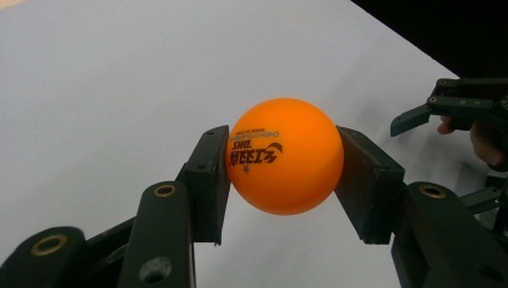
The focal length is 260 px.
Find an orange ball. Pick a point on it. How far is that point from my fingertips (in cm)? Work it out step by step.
Where the fingertips would meet: pixel (277, 148), depth: about 11.2 cm
Orange ball: pixel (284, 150), depth: about 7.9 cm
Forward = object depth - fingertip depth = 7.9 - 11.2 = -3.3 cm
Right of the fingertips: about -0.1 cm
Down from the fingertips: about 0.0 cm
Total distance = sqrt(forward^2 + right^2 + down^2) = sqrt((-3.3)^2 + (-0.1)^2 + 0.0^2) = 3.3 cm
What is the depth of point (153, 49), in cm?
26.9
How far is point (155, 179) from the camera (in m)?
0.212
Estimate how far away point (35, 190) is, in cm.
18.7
